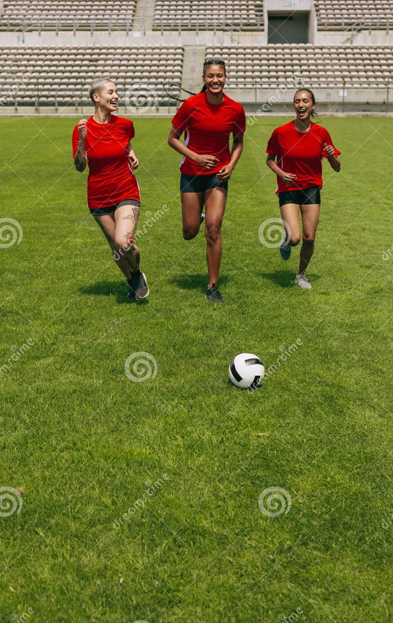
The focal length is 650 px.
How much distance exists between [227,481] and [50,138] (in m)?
19.7

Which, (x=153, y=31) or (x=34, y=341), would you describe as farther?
(x=153, y=31)

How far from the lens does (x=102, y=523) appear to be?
3258 mm

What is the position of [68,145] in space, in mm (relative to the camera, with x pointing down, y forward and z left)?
(-4984, 19643, 3834)

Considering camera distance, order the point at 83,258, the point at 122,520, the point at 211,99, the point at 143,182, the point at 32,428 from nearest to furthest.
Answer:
the point at 122,520, the point at 32,428, the point at 211,99, the point at 83,258, the point at 143,182

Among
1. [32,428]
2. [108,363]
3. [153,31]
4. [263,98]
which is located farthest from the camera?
[153,31]

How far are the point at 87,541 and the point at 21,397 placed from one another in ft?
5.73

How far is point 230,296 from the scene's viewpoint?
22.5ft

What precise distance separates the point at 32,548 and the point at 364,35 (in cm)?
3919

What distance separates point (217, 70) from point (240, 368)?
3.19 metres

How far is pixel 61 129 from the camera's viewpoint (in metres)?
24.2

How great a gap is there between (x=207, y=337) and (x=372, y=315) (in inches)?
66.3

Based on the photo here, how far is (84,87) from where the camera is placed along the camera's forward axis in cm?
3192

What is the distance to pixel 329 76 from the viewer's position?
33.3m

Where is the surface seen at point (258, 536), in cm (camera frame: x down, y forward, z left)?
(108, 313, -30)

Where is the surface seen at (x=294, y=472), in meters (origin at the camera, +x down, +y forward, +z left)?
(0.90, 3.65, -0.55)

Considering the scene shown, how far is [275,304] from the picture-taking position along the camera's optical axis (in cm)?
656

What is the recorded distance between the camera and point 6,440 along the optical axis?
13.3 feet

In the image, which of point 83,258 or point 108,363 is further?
point 83,258

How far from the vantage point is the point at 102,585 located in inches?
112

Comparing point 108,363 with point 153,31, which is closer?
point 108,363

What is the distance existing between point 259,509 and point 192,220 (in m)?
4.14

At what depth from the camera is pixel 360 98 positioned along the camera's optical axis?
3210 cm
